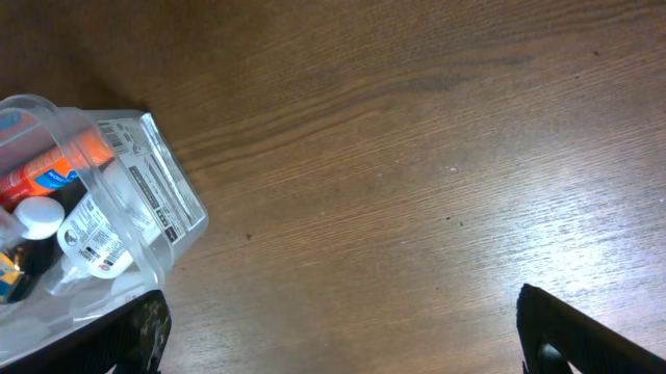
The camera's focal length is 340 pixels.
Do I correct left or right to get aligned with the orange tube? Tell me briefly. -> Left for the orange tube.
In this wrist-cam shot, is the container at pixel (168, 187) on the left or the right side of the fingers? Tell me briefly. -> Should be left.
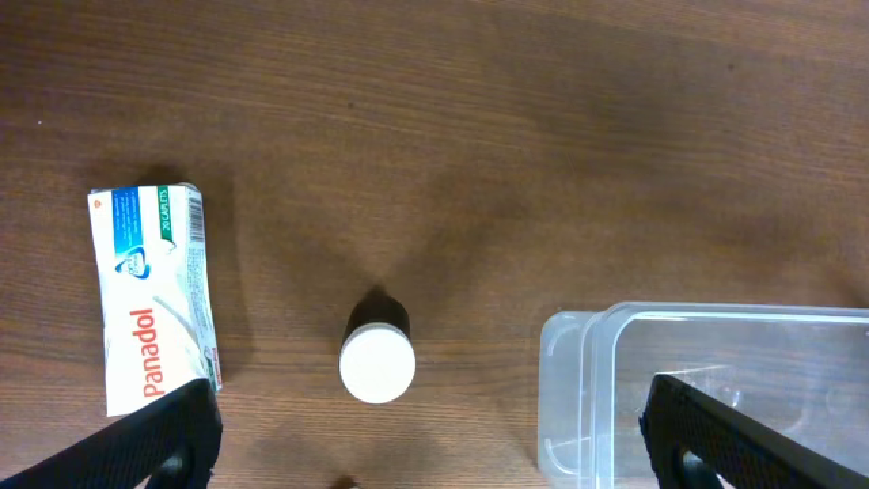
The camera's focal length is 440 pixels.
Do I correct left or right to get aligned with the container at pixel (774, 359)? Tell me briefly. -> Right for the container at pixel (774, 359).
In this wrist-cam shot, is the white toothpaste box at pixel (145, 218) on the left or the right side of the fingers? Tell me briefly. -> Should be left.
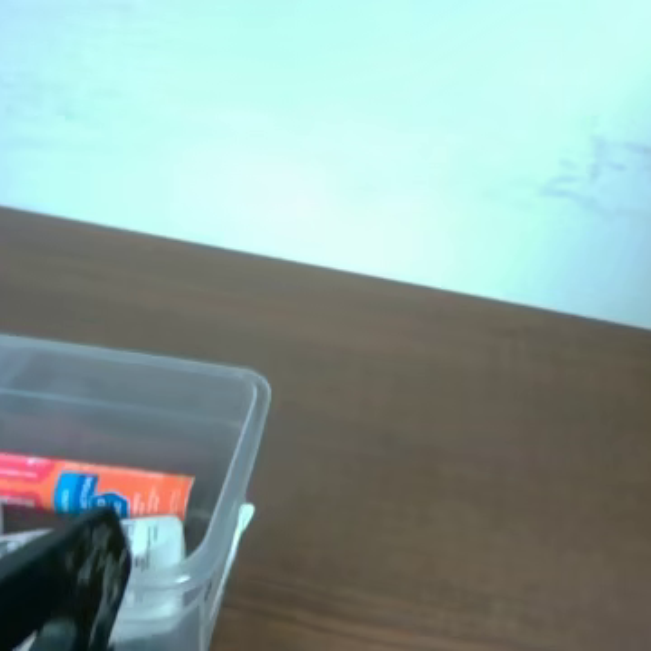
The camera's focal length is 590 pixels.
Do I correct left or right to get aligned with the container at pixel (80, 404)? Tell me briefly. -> Left for the container at pixel (80, 404).
